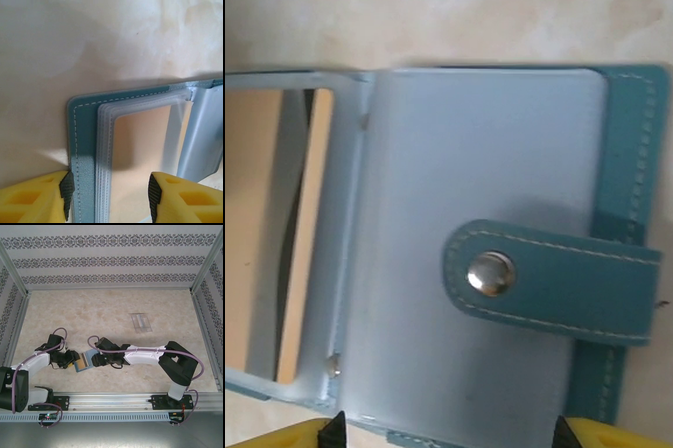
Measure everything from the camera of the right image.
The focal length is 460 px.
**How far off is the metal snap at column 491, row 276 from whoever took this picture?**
The photo places the metal snap at column 491, row 276 at a depth of 10.6 centimetres.

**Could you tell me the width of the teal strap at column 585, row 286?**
To grasp the teal strap at column 585, row 286, the gripper must open about 2.1 centimetres.

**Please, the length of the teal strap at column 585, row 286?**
The actual length of the teal strap at column 585, row 286 is close to 4.9 centimetres.

